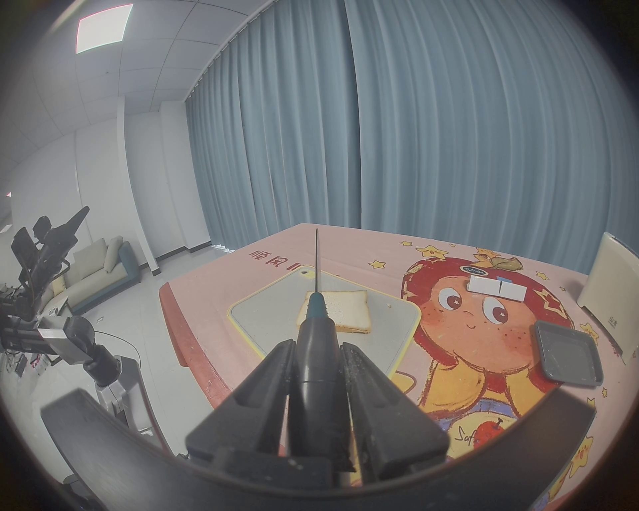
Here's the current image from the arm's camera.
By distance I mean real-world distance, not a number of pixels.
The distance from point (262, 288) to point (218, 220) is 273.0 cm.
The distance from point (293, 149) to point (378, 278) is 133.1 cm.
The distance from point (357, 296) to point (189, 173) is 358.1 cm.
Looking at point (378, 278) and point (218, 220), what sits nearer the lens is point (378, 278).
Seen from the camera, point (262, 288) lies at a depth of 32.0 cm.
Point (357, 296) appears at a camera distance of 26.0 cm.
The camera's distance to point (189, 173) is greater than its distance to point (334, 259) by 203.2 cm.
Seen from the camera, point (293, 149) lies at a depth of 125.1 cm.
